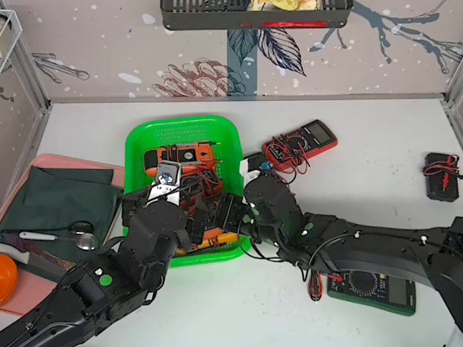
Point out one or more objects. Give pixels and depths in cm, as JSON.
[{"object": "dark green cloth", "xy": [45, 196], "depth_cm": 101.8}]
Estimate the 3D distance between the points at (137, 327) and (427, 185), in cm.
72.9
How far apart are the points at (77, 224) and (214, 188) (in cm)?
32.0
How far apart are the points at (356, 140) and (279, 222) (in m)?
0.536
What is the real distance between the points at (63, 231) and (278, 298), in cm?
49.3
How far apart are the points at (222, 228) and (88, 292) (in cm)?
28.2
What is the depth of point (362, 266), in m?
0.585
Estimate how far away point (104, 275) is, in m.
0.541
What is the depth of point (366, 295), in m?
0.854
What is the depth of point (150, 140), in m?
1.050
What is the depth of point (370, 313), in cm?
85.3
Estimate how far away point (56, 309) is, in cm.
50.1
